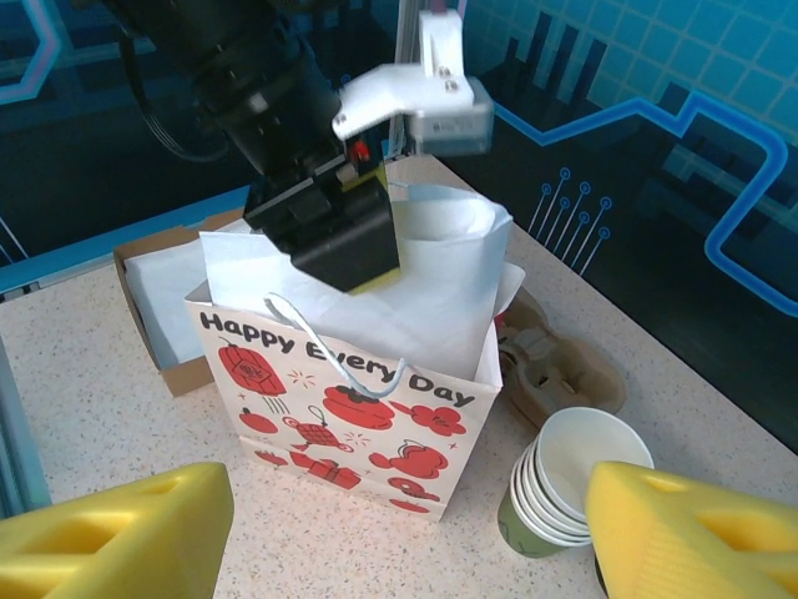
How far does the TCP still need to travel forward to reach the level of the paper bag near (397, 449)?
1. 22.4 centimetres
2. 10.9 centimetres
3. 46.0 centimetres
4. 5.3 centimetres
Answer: 1.
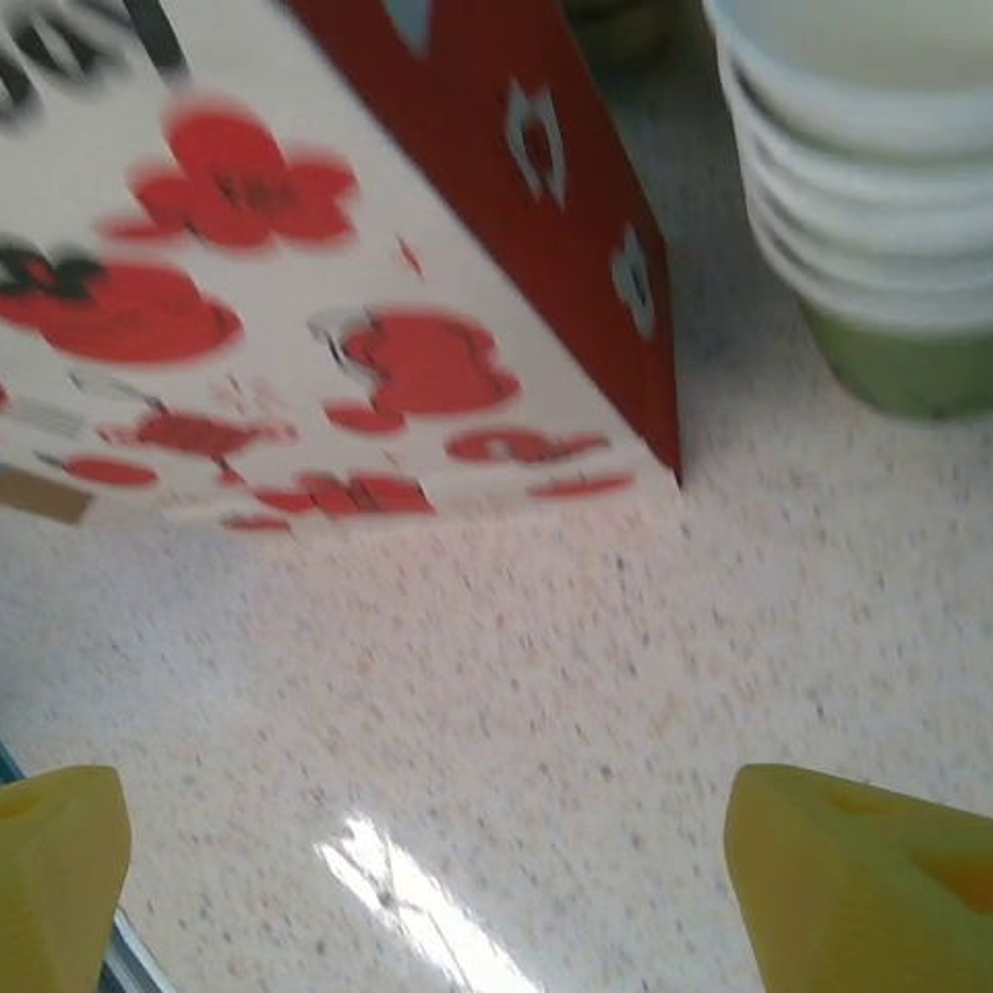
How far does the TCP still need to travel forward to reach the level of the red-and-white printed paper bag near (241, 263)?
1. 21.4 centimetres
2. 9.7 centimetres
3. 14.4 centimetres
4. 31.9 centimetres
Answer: 2.
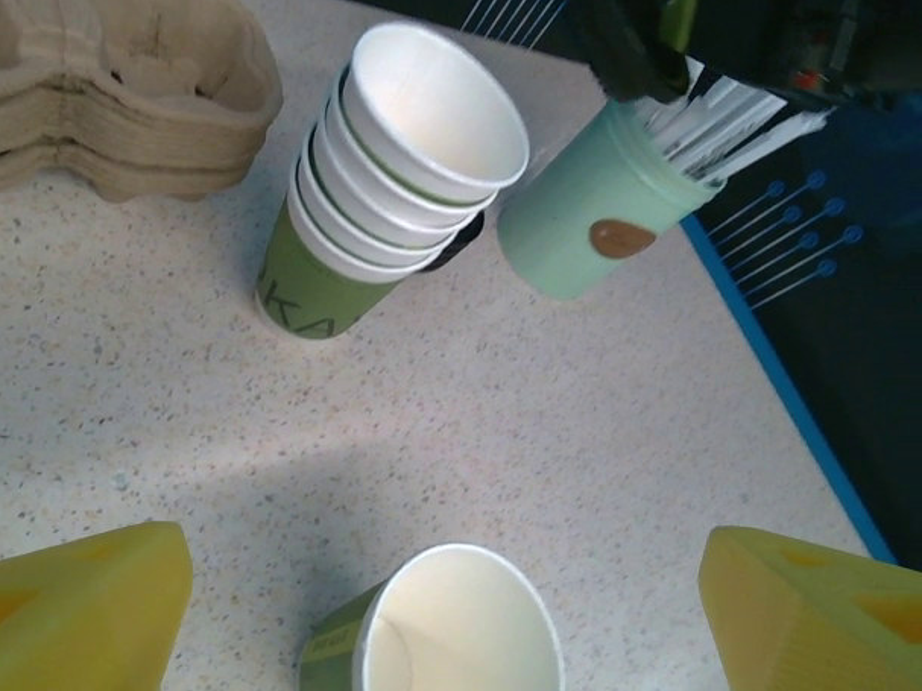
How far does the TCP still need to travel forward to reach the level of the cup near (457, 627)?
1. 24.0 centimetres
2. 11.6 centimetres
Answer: 2.
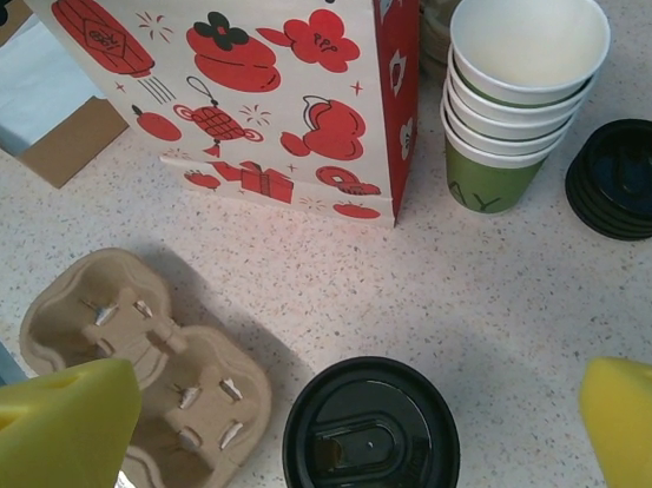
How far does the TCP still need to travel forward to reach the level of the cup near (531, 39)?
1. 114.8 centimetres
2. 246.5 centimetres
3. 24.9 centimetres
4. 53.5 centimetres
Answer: 3.
